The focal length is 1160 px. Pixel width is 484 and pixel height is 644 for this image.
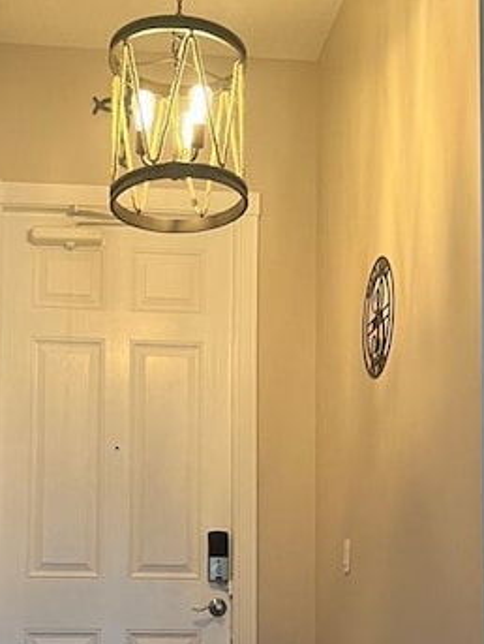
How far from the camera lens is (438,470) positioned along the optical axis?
287 centimetres

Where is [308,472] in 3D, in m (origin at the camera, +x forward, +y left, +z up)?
(4.25, -0.25, -0.55)

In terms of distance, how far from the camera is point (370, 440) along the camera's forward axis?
3.51m

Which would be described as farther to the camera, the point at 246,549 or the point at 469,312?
the point at 246,549

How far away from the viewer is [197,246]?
446 cm

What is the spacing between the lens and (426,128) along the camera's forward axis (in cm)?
319

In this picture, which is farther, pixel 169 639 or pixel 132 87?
pixel 169 639

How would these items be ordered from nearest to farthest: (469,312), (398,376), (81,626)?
(469,312) < (398,376) < (81,626)

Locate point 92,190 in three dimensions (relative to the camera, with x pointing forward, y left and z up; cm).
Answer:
(439, 55, 47)

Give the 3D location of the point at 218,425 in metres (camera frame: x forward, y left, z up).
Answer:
(4.31, 0.09, -0.38)

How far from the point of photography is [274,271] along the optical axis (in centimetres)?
443

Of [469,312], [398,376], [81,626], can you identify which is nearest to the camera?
[469,312]

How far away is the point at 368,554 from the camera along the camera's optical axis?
3446mm

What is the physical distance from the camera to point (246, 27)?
14.4 feet

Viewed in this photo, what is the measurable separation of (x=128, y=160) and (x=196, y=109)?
0.22 m

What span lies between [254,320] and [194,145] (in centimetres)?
153

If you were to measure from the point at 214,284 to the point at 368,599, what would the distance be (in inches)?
58.3

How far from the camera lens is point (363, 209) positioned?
12.5 feet

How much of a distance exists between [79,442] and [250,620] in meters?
0.91

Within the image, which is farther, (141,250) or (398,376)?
(141,250)

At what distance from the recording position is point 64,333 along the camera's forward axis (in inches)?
170

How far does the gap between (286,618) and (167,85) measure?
199 centimetres

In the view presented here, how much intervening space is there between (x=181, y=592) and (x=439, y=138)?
6.32 feet
